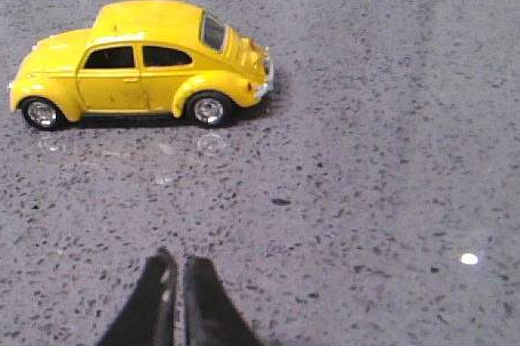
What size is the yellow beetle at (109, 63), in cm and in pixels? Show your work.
Real size ≈ 10.5 cm
Edge pixels: (21, 66), (271, 60)
Apparent size = √((271 − 21)² + (66 − 60)²) = 250 px
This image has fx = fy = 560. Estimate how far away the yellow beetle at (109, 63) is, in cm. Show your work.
Distance = focal length × real size / apparent size = 560 × 10.5 / 250 = 23.5 cm
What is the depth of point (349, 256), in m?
0.17
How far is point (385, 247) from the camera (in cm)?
16.6
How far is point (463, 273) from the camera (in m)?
0.16
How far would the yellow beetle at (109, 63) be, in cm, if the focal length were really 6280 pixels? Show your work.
Distance = focal length × real size / apparent size = 6280 × 10.5 / 250 = 263.8 cm
